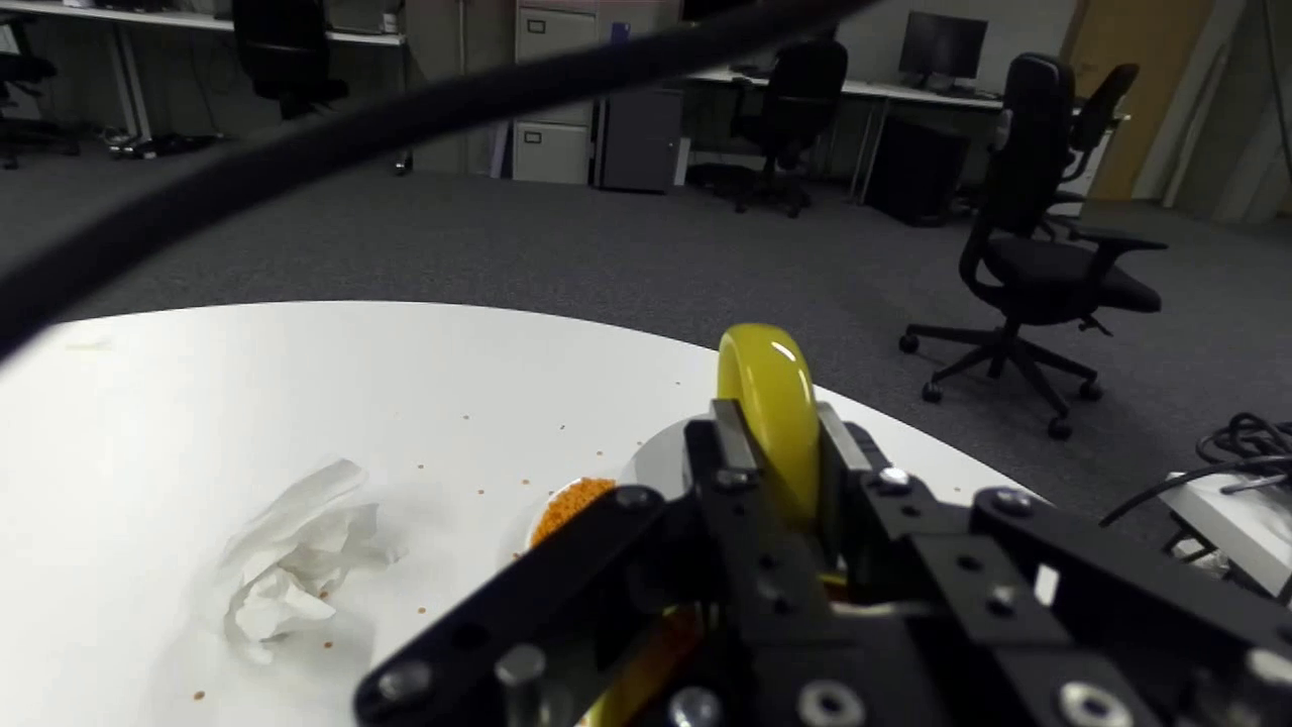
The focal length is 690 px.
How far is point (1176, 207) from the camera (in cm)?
530.3
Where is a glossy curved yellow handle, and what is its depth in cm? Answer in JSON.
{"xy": [764, 380], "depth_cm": 15.7}
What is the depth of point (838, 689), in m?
0.071
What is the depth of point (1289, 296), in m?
3.802
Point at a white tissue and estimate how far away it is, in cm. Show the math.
Pixel: (294, 551)
Edge pixels: (257, 516), (324, 592)
Apparent size = √((324 − 257)² + (592 − 516)²) = 101 px
Real size ≈ 5.8 cm
Depth = focal length × real size / apparent size = 690 × 5.8 / 101 = 39.6 cm
